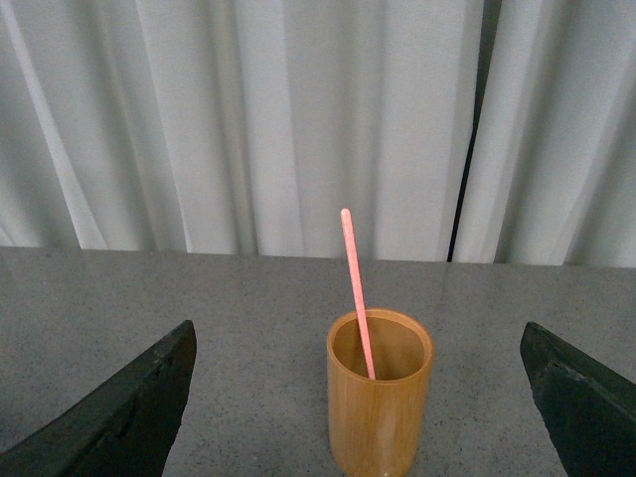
Query: Estimate how far the holder at [380, 394] lies from pixel [398, 55] in the physical scene.
Result: Estimated: 40.2 centimetres.
Query: Estimate the distance from the camera to the holder at [380, 394].
Result: I'd estimate 27.7 centimetres.
Query: How do pixel [159, 403] and pixel [263, 226] compare, which is closer to the camera?
Result: I'd say pixel [159, 403].
Query: Pixel [264, 193] — depth?
Result: The camera is 61.5 centimetres from pixel [264, 193].
Query: For this image, determine the depth of pixel [563, 50].
Result: It's 50.6 centimetres away.
Query: Out of pixel [362, 251] and pixel [398, 55], which is closer in?
Result: pixel [398, 55]
